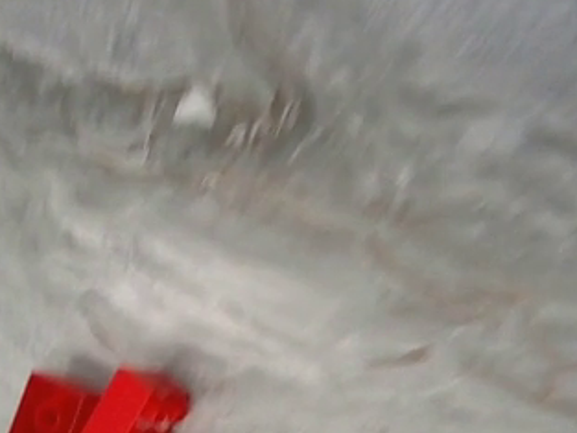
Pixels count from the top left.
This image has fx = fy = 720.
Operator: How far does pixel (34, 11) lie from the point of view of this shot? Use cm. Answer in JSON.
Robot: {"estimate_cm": 39.1}
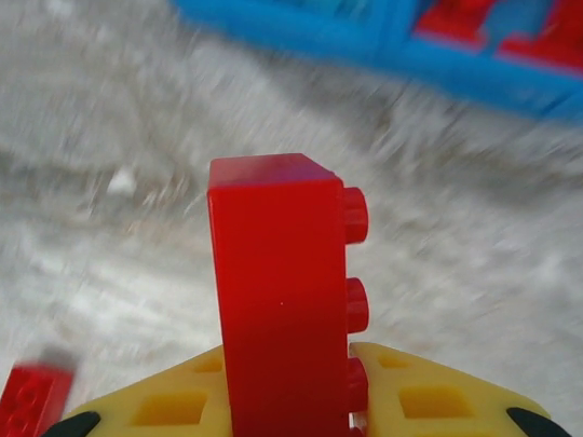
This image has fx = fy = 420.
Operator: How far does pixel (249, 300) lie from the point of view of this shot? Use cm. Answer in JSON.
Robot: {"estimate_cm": 6.2}
